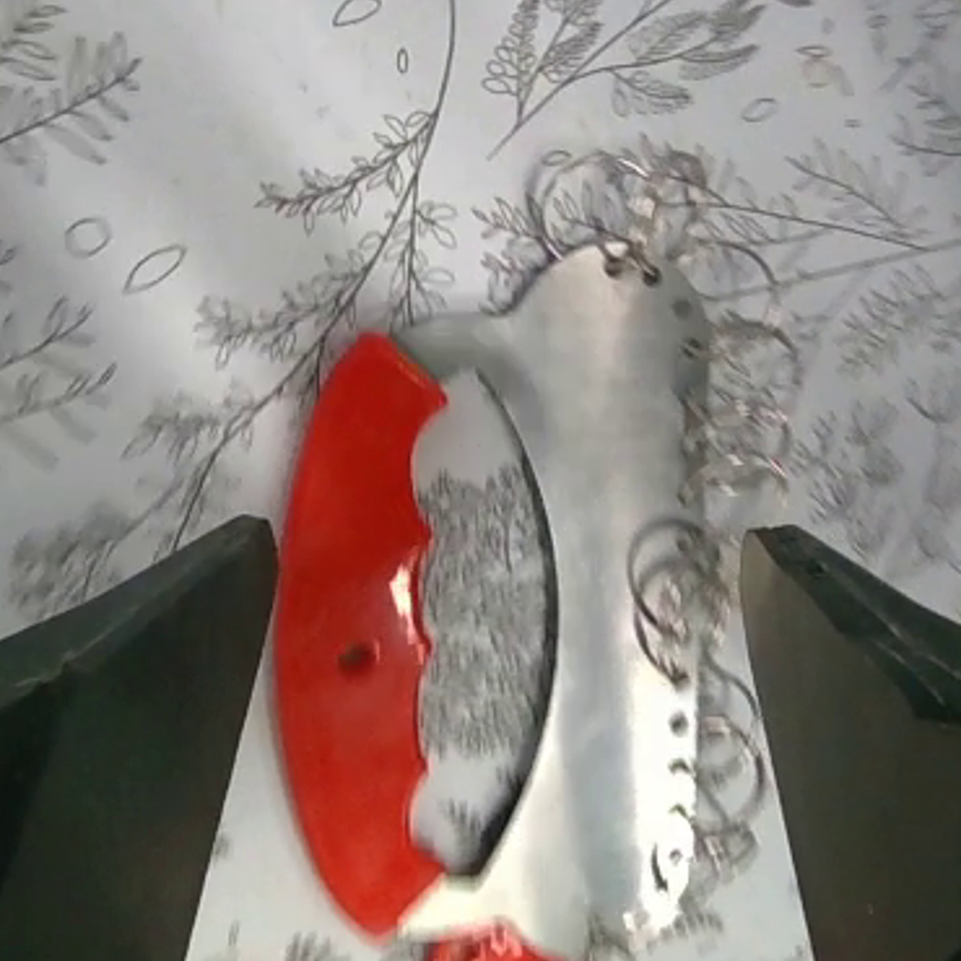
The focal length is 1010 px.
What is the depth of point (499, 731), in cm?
20.8
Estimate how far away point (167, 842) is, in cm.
10.6
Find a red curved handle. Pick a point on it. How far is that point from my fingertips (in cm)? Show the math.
Where the fingertips would meet: at (502, 544), depth: about 14.9 cm
Red curved handle: at (351, 650), depth: about 18.8 cm
Forward = object depth - fingertip depth = 18.8 - 14.9 = 3.9 cm
Right of the fingertips: about -2.9 cm
Down from the fingertips: about 2.5 cm
Straight-line distance = sqrt(forward^2 + right^2 + down^2) = sqrt(3.9^2 + (-2.9)^2 + 2.5^2) = 5.5 cm
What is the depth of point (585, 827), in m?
0.219
